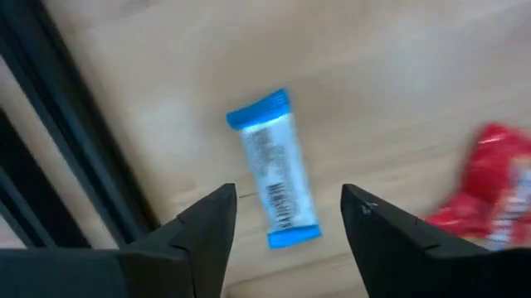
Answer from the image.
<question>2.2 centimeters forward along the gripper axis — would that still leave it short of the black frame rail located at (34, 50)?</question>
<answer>yes</answer>
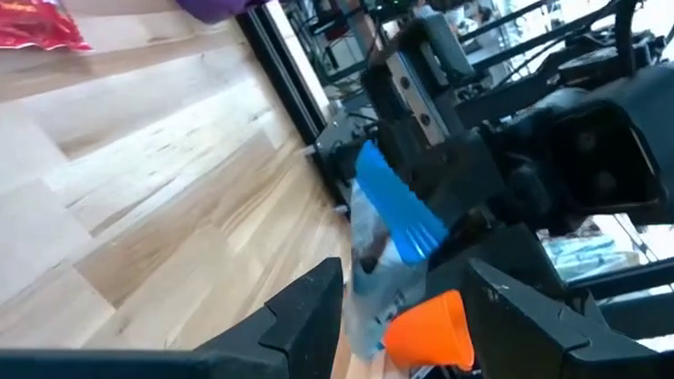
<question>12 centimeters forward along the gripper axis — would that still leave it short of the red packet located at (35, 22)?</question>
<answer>yes</answer>
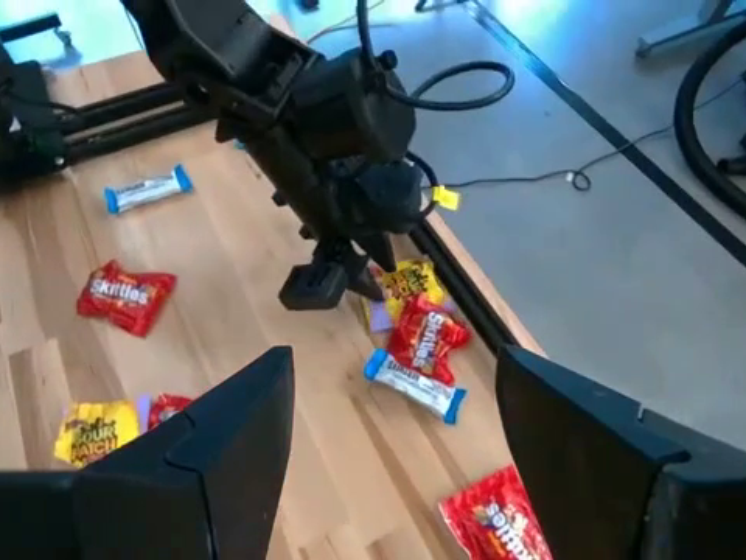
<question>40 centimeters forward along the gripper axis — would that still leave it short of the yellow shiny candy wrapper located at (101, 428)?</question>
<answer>no</answer>
